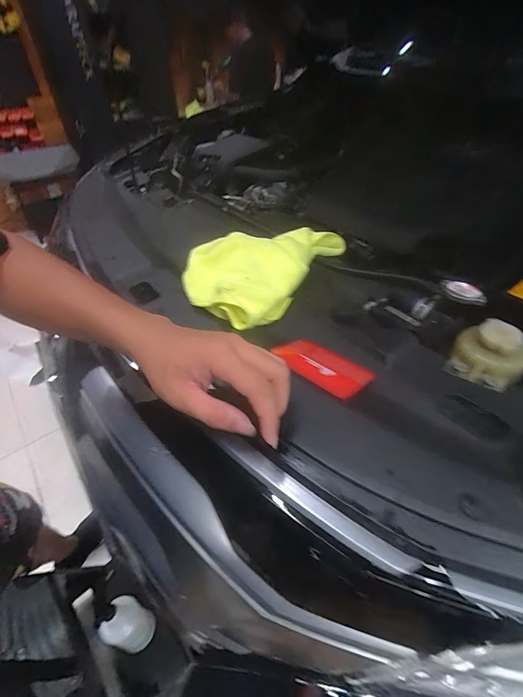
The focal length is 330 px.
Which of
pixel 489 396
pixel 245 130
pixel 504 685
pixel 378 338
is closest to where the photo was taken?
pixel 504 685

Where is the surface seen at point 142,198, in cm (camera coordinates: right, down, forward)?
(-29.7, -37.5, 82.2)

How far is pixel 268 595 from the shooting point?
0.277 metres

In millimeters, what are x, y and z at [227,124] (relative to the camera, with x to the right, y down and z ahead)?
(-114, -764, 1119)

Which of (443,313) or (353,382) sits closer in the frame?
(353,382)

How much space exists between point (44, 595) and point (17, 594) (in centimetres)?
5.3

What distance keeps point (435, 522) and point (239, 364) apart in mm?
187

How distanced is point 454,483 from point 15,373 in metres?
2.054

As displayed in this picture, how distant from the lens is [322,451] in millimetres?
291

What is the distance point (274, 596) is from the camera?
0.275m

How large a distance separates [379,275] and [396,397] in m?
0.219

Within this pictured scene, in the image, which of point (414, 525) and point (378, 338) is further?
point (378, 338)

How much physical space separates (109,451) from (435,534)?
1.189ft

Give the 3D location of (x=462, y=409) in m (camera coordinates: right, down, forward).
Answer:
(0.199, 0.060, 0.326)

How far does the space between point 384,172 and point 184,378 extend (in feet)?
2.340

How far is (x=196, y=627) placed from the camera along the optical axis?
32.9 cm

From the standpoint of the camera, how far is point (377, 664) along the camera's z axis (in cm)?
25.4

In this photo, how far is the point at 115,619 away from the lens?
0.713 m

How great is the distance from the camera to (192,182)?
1021 millimetres

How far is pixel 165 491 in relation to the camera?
0.351m

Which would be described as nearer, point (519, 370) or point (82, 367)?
point (519, 370)

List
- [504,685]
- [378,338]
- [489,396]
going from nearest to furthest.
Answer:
1. [504,685]
2. [489,396]
3. [378,338]

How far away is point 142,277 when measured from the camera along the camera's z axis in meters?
0.533
